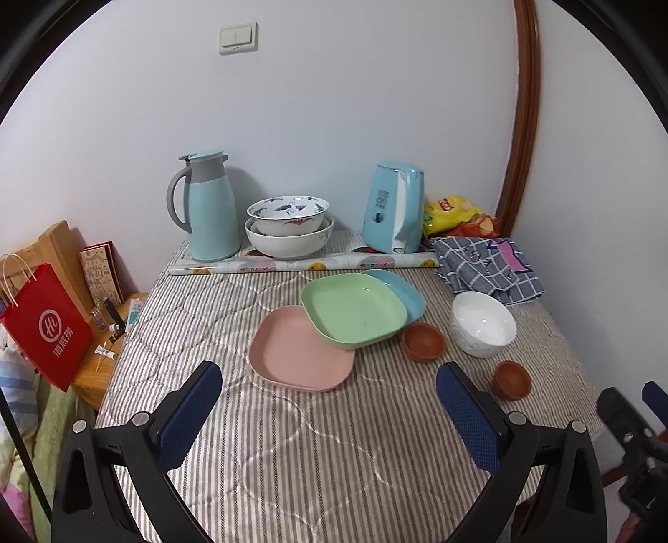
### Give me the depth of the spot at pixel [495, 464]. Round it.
roughly 2 in

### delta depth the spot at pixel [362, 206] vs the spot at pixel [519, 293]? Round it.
roughly 7 in

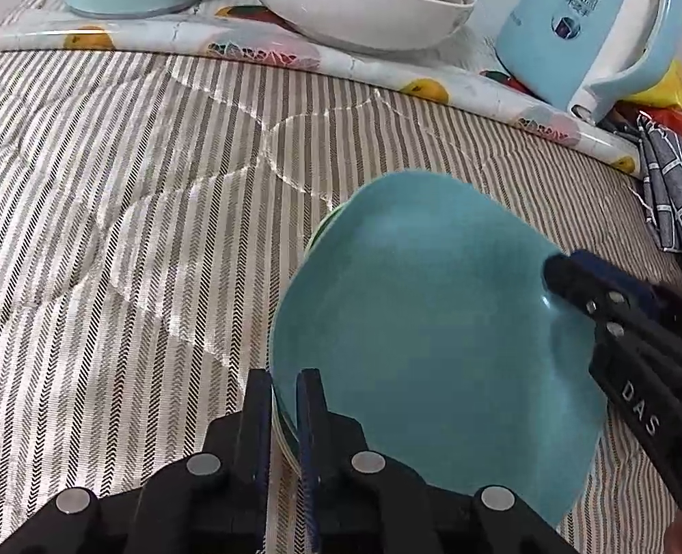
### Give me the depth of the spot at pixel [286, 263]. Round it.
roughly 8 in

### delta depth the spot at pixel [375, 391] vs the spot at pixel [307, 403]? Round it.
roughly 2 in

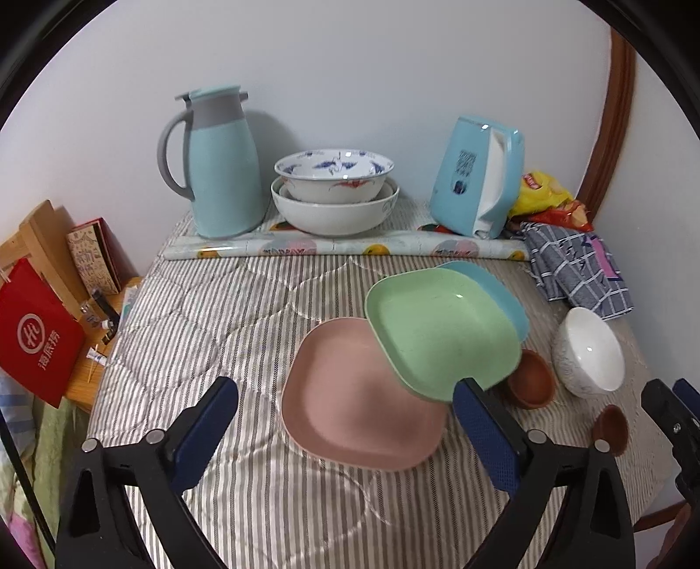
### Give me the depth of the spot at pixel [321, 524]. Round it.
roughly 6 in

